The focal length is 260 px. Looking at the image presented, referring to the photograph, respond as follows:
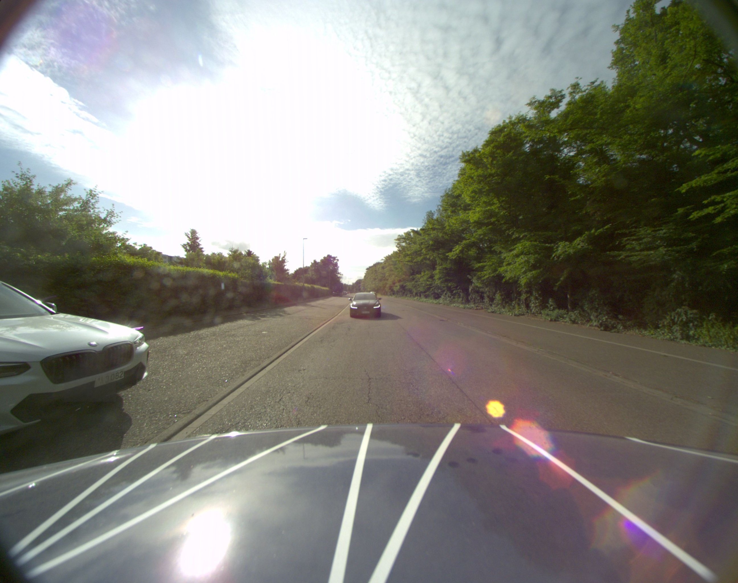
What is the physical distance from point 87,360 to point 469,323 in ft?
39.2

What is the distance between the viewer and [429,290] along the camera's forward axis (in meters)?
39.9

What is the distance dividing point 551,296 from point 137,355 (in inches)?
658

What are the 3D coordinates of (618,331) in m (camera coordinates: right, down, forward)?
(8.58, 1.29, 8.95)

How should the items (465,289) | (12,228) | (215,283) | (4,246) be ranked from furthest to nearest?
1. (465,289)
2. (215,283)
3. (12,228)
4. (4,246)

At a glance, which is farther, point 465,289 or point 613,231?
point 465,289

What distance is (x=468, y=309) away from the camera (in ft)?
64.2

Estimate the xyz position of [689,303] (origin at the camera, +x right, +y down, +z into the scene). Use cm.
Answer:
(1084, 29, 881)

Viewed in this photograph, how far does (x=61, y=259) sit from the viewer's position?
8.89m

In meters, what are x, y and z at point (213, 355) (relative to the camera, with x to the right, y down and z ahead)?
(-3.88, 1.53, 6.42)

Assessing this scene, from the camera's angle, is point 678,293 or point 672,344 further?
point 678,293

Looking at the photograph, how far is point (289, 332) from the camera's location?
33.3 ft

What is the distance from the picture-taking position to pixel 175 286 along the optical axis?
1165 centimetres

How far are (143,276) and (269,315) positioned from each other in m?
6.96

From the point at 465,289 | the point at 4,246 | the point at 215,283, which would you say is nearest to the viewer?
the point at 4,246

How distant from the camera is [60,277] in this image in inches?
304

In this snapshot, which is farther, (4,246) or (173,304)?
(173,304)

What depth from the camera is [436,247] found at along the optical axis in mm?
25439

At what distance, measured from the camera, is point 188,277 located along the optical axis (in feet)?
41.1

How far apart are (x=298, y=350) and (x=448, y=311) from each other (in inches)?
513

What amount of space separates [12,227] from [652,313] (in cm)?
2216

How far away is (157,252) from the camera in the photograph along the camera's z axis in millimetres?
41359

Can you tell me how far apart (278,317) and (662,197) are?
1698 cm
